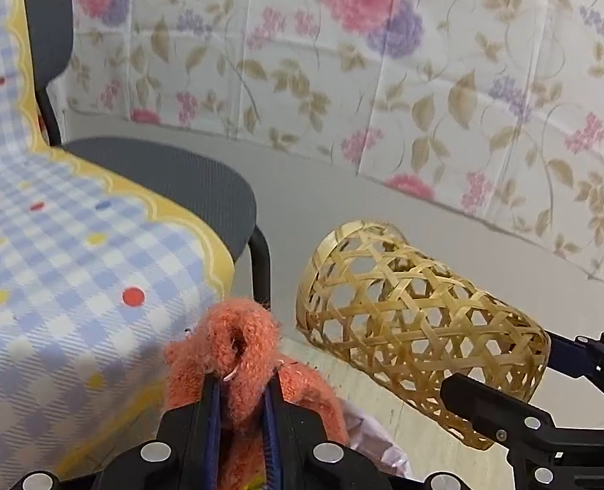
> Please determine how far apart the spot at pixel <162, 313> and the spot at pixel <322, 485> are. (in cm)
20.4 cm.
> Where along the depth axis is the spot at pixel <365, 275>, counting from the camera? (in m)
0.204 m.
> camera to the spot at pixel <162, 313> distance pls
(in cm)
24.3 cm.
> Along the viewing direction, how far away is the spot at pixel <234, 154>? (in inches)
25.9 in.
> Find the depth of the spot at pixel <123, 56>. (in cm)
61.6 cm.
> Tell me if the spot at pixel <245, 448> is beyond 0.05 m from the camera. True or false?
True.
